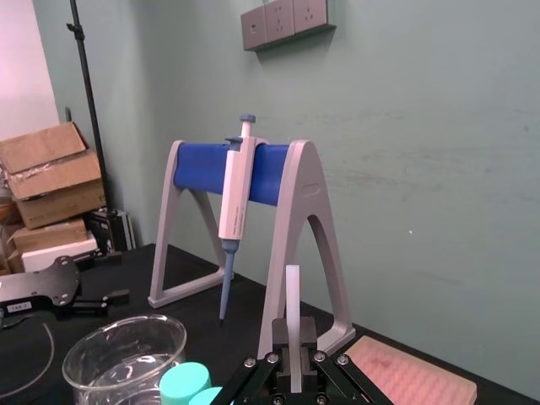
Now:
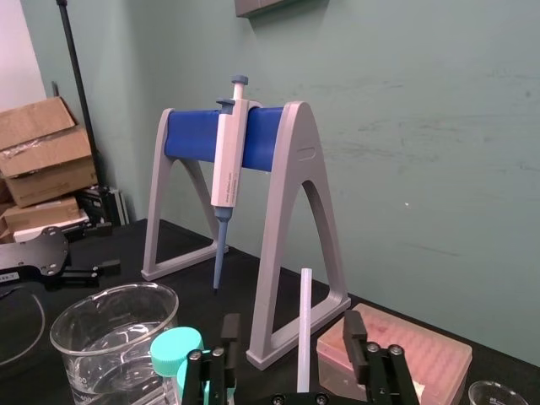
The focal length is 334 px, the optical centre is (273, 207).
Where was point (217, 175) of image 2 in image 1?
[225, 209]
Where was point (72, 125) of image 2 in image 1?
[83, 149]
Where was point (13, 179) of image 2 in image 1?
[24, 201]
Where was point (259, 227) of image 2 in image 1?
[264, 252]
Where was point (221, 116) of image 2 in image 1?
[229, 152]
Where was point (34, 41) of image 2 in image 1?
[50, 69]
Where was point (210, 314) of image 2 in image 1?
[216, 343]
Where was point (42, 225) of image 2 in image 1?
[51, 248]
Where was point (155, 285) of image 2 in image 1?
[164, 318]
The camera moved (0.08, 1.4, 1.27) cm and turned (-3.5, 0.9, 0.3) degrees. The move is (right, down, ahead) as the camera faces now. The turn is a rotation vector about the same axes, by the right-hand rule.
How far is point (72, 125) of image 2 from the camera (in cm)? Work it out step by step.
Match in image 1: (83, 149)
Lens distortion: small
Corrected for the turn = (83, 149) rotated by (3.5, -0.9, -0.3) degrees = (73, 128)
Parallax in y = 128 - 125 = 3 px, too small to triangulate
Estimated depth ≈ 161.6 cm
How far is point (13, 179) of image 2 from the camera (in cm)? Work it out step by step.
Match in image 1: (24, 201)
Lens distortion: small
Corrected for the turn = (24, 201) rotated by (3.5, -0.9, -0.3) degrees = (15, 182)
Parallax in y = 182 - 179 = 3 px, too small to triangulate
Estimated depth ≈ 152.3 cm
